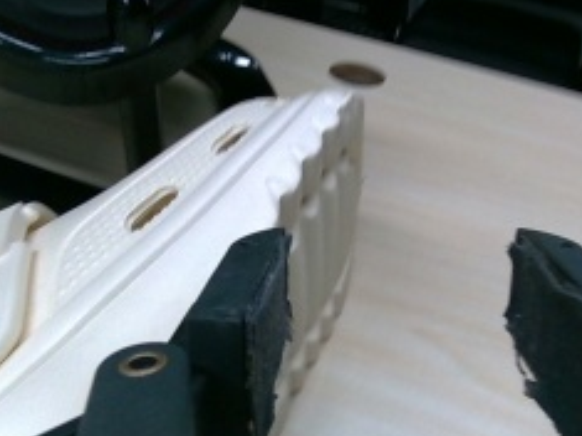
Q1. Tell me how far into the scene pixel 231,162 sits, measured from the camera. Measure in centimetres.
A1. About 15.8 cm

Q2. Is it the case that pixel 65,169 lies farther from the camera than pixel 375,348? (yes/no)
A2. Yes

Q3. Which is more close to camera, pixel 335,125 or pixel 526,28?
A3. Pixel 335,125

Q4. Distance between pixel 231,162 and pixel 474,385 please
Measure in centimetres.
A4. About 14.9 cm

Q5. What's the camera's distance to pixel 474,385 in centimetres?
A5. About 22.7 cm

Q6. I want to know how far pixel 323,365 is from the camera. Measure in centimetres.
A6. About 23.1 cm

Q7. Between pixel 335,125 and pixel 375,348, what's the distance in centimetres?
A7. About 11.5 cm

Q8. Can you measure pixel 526,28 to pixel 323,365 in centimetres?
A8. About 129.2 cm

